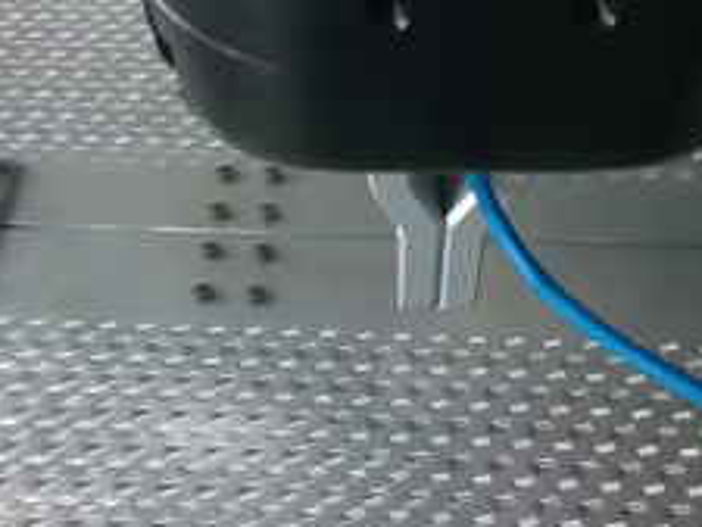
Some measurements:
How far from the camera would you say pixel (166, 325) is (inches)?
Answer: The depth is 20.3 in.
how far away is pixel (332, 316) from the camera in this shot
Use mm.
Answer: 515 mm, roughly.
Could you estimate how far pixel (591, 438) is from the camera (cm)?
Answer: Maybe 46.5 cm.
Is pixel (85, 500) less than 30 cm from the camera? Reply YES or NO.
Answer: NO.
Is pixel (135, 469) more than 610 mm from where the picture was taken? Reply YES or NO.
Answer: NO.
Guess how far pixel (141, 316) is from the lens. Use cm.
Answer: Estimated at 52.0 cm.
